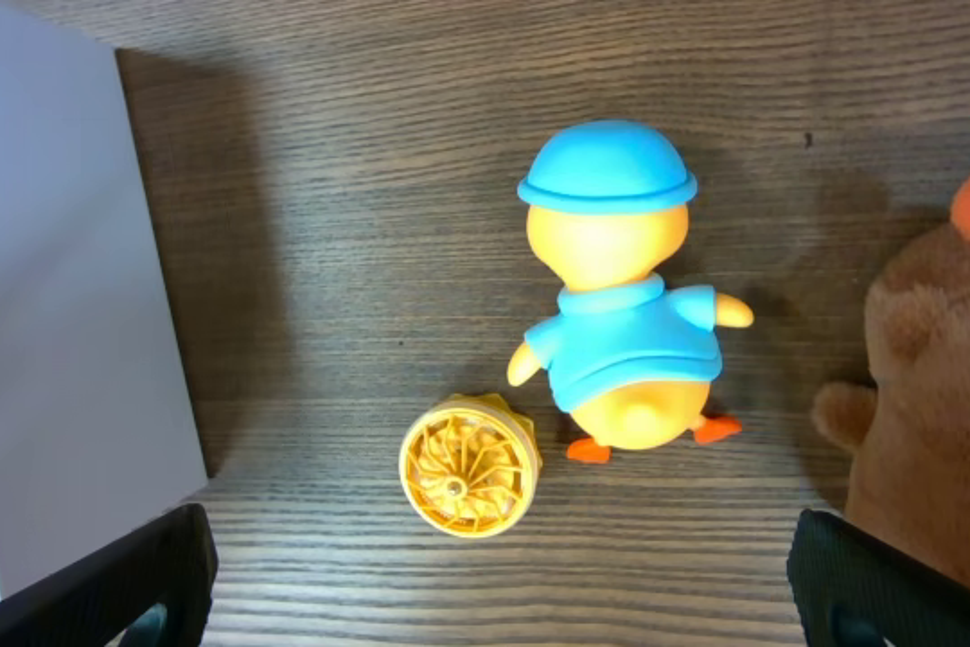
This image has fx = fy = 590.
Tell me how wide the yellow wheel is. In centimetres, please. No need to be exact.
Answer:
5 cm
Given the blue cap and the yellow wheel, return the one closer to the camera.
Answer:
the blue cap
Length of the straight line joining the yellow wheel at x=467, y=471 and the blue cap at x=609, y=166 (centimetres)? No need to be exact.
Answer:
12 cm
